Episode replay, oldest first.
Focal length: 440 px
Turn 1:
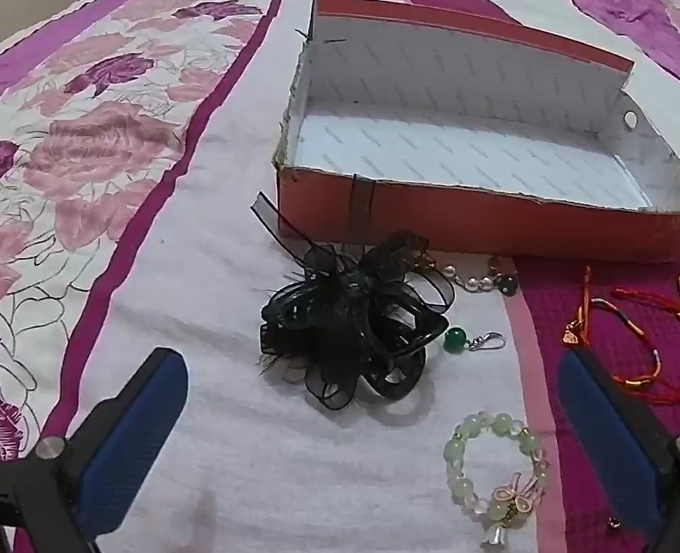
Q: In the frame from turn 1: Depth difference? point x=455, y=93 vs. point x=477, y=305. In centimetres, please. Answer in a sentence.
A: Compared with point x=477, y=305, point x=455, y=93 is farther from the lens by 11.4 cm.
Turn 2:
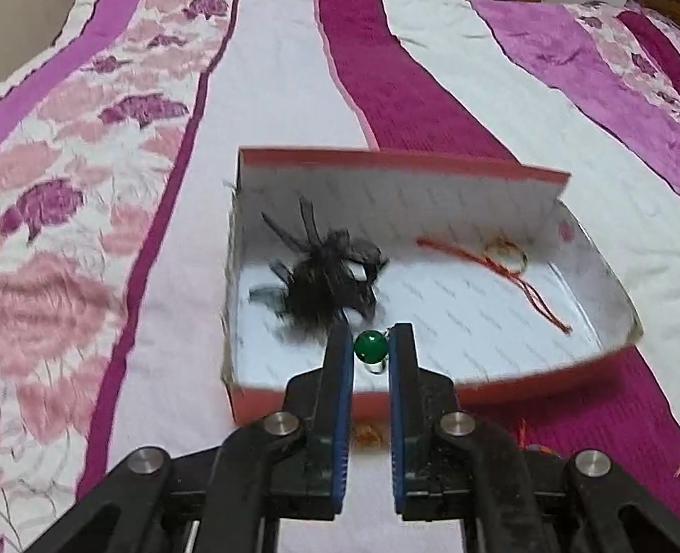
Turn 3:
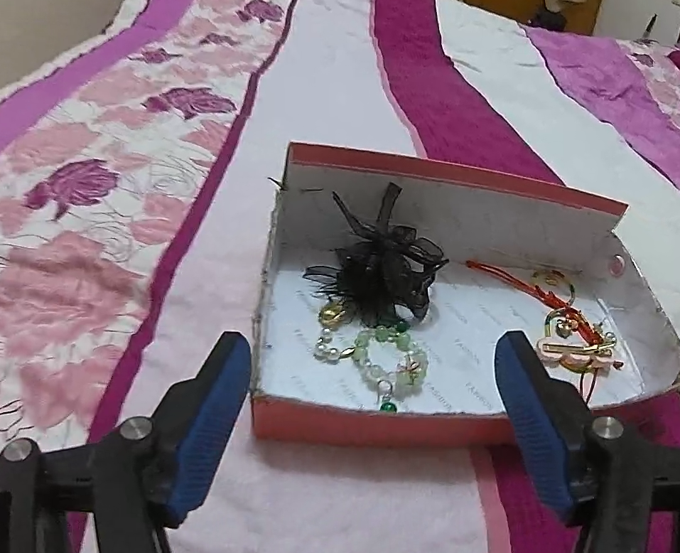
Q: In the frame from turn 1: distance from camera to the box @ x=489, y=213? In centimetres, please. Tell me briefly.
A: The camera is separated from the box @ x=489, y=213 by 20.3 cm.
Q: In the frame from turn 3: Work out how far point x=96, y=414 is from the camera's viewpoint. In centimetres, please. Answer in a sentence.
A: The estimated depth of point x=96, y=414 from the camera is 20.2 cm.
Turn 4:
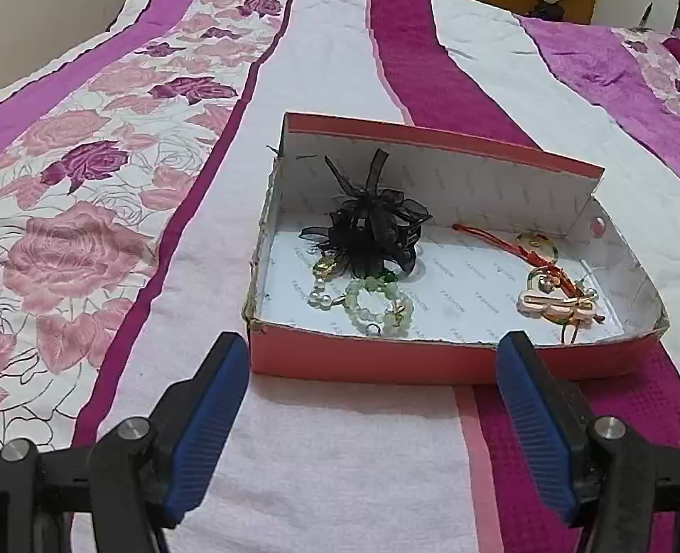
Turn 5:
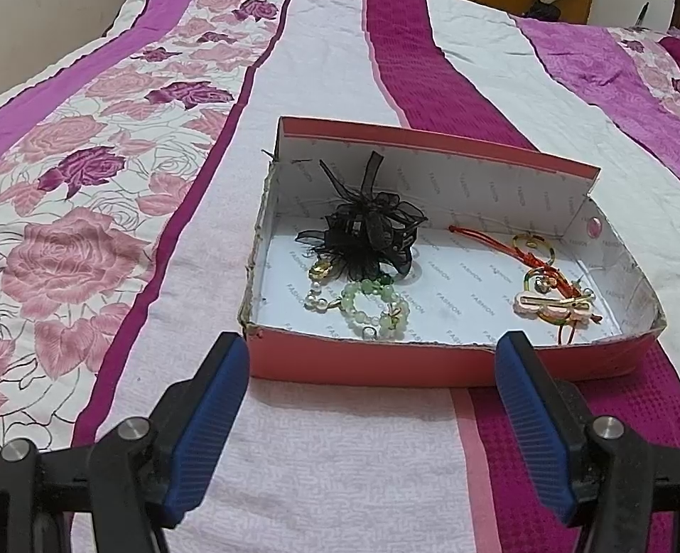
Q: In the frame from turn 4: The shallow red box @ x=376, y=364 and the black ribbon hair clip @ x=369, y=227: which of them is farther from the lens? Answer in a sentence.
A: Looking at the shallow red box @ x=376, y=364 and the black ribbon hair clip @ x=369, y=227, the one further back is the black ribbon hair clip.
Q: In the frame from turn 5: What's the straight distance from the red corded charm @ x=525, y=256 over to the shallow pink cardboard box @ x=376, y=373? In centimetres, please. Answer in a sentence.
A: The distance of the red corded charm @ x=525, y=256 from the shallow pink cardboard box @ x=376, y=373 is about 18.5 cm.
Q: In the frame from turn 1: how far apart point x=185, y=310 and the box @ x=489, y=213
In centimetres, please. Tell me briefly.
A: distance from point x=185, y=310 to the box @ x=489, y=213 is roughly 15.2 cm
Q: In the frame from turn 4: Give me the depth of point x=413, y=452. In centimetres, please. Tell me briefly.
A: From the lens, point x=413, y=452 is about 21.2 cm away.
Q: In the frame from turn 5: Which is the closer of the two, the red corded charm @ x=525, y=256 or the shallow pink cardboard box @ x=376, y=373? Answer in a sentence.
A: Out of the red corded charm @ x=525, y=256 and the shallow pink cardboard box @ x=376, y=373, closest to the camera is the shallow pink cardboard box.
